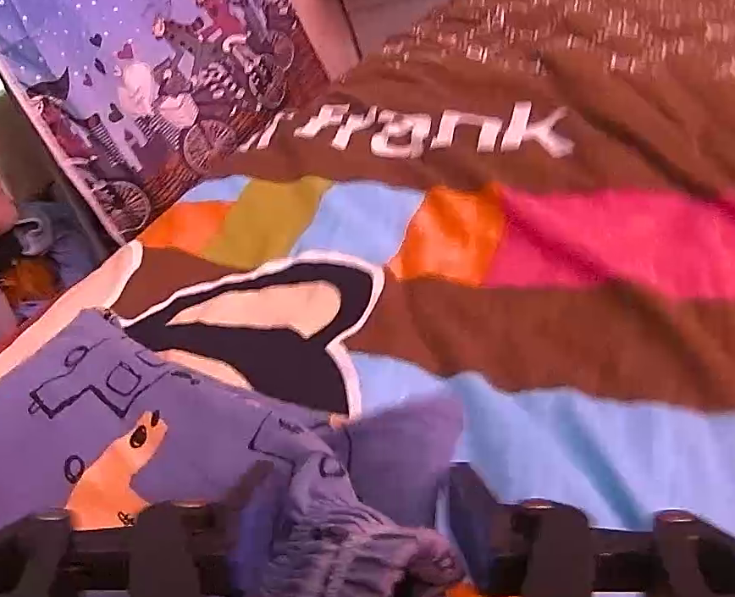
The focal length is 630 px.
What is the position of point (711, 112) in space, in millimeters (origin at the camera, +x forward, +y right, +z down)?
(376, 235, -129)

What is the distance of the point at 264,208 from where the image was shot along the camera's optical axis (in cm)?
40.2

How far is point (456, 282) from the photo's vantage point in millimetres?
302

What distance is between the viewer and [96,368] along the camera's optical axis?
229mm

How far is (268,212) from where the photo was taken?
0.396 meters

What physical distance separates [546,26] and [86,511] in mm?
632

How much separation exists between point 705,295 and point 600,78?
0.922 ft

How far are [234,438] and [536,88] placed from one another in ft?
1.268

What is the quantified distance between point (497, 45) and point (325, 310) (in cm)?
41.2

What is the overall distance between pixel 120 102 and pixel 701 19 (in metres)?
0.751

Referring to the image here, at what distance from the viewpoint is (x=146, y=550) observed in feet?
0.251

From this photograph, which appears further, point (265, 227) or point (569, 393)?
point (265, 227)

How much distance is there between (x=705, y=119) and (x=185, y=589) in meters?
0.419

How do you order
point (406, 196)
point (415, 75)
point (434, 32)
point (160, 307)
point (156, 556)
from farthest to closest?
point (434, 32), point (415, 75), point (406, 196), point (160, 307), point (156, 556)

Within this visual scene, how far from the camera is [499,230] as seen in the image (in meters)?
0.328

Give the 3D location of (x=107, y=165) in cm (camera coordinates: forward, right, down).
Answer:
(82.4, -36.2, -18.8)

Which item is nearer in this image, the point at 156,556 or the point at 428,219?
the point at 156,556

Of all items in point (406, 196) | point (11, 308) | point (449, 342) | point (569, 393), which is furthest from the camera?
point (11, 308)

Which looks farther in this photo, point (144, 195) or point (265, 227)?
point (144, 195)

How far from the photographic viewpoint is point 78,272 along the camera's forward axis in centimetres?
100.6

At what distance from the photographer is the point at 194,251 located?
0.379 meters

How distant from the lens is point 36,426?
0.679ft

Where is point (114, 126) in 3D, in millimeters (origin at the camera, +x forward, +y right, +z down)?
(820, -353, -243)
